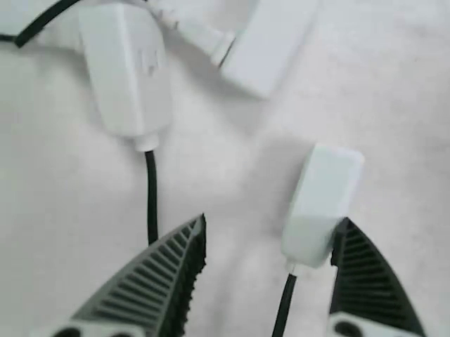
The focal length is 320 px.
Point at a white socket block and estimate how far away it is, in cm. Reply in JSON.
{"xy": [320, 196], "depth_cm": 12.6}
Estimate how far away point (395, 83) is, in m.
0.120
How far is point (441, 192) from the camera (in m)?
0.136
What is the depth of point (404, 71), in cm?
11.8
